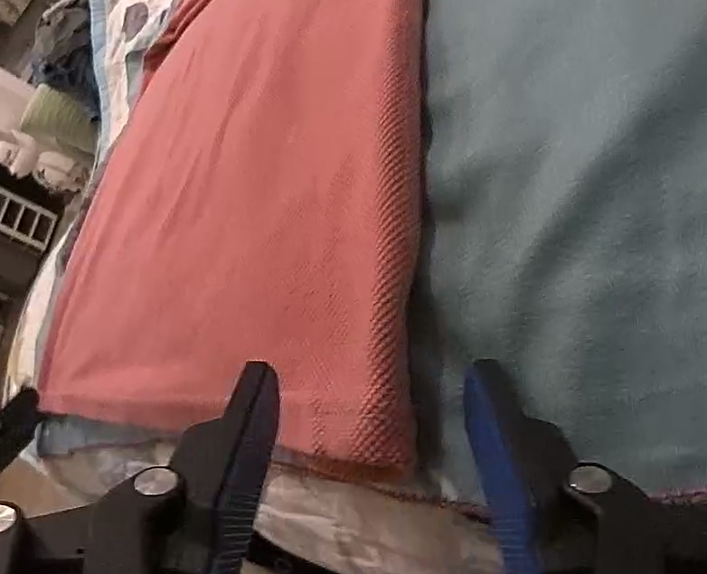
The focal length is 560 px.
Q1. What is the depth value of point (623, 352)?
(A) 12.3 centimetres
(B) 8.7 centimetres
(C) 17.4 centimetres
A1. (B) 8.7 centimetres

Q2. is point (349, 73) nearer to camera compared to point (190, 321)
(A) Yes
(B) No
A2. (A) Yes

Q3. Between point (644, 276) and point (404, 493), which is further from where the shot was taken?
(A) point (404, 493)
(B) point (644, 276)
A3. (A) point (404, 493)

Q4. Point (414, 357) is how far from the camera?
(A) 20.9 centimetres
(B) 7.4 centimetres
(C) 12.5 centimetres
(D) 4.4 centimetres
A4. (C) 12.5 centimetres

